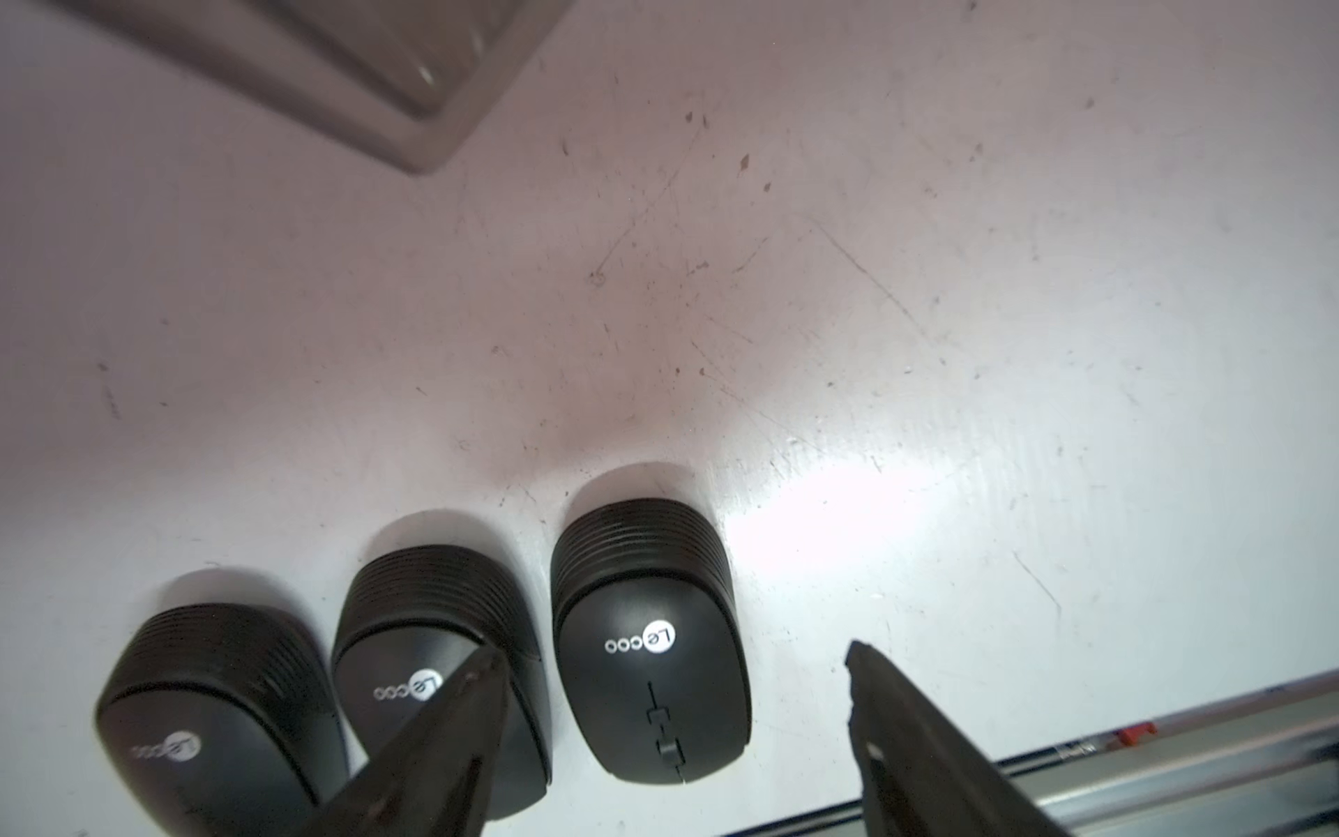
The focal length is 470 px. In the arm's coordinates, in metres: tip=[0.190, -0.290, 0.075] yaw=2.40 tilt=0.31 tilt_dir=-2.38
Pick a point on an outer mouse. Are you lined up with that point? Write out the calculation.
Outer mouse: at (217, 718)
Spot straight below the gripper: (668, 569)
Error right in the image ≈ -0.139 m
Error up in the image ≈ -0.045 m
Image right, in the arm's axes = (cos(yaw), sin(yaw)) = (cos(2.40), sin(2.40)) = (-0.737, 0.675)
Image up, in the arm's axes = (-sin(yaw), cos(yaw)) = (-0.675, -0.737)
Move = error right × image right + error up × image up = -0.139 × (-0.737, 0.675) + (-0.045) × (-0.675, -0.737) = (0.133, -0.061) m
Target = tip + move = (0.190, -0.290) + (0.133, -0.061) = (0.323, -0.351) m
Distance to move = √(0.133² + (-0.061)²) = 0.146 m
Lined up (within 0.02 m)? 0.146 ≥ 0.02, so no
